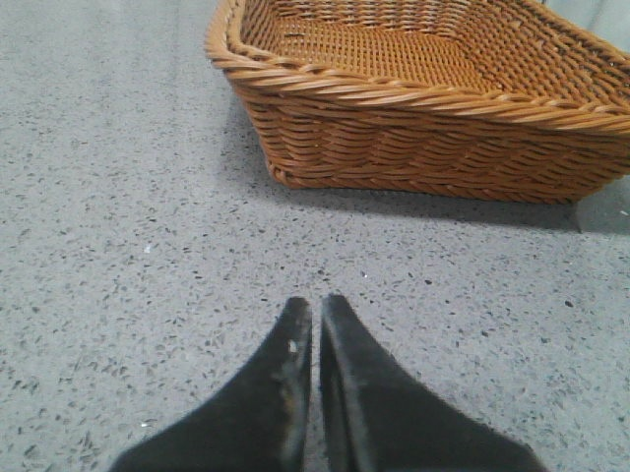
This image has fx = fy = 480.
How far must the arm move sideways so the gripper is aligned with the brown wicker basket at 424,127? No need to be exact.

right 2 in

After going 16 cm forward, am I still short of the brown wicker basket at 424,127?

no

